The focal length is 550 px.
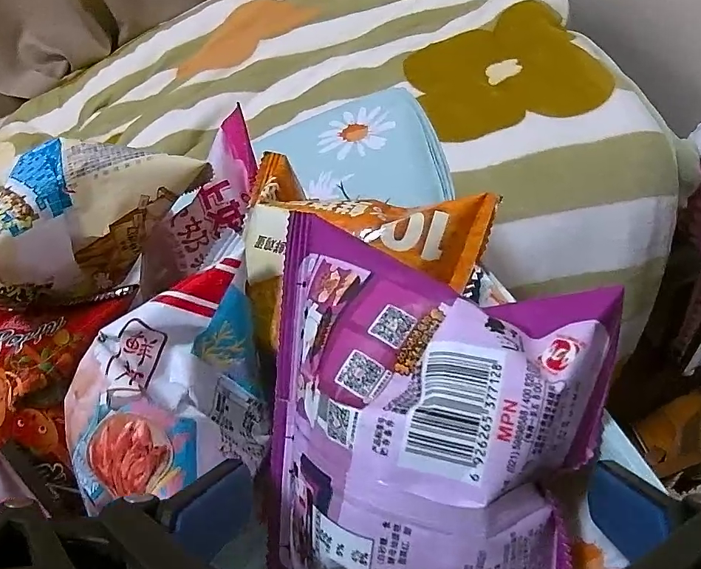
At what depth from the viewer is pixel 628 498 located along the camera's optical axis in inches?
3.92

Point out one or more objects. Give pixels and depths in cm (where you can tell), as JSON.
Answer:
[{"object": "barcode", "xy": [429, 413]}, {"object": "green-and-white flowered cushion", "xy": [408, 51], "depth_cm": 73.2}]

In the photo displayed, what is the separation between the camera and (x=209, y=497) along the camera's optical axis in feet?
0.355

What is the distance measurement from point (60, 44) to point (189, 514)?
140.6cm

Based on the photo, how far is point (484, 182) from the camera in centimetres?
54.9

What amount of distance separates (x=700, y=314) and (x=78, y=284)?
82.1 centimetres

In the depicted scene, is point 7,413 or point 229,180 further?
point 229,180

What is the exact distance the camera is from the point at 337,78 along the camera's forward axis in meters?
0.743

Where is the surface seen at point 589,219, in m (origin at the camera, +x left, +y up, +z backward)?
(-0.240, 0.070, -0.522)

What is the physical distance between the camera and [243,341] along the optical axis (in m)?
0.194

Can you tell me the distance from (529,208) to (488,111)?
0.149 meters

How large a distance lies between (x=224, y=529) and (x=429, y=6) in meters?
0.865

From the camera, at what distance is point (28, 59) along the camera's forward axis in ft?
3.655

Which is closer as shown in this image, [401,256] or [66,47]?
[401,256]

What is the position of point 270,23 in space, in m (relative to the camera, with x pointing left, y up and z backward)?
(0.152, 0.468, -0.906)

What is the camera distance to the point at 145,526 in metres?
0.080

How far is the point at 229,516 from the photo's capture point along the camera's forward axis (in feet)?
0.374
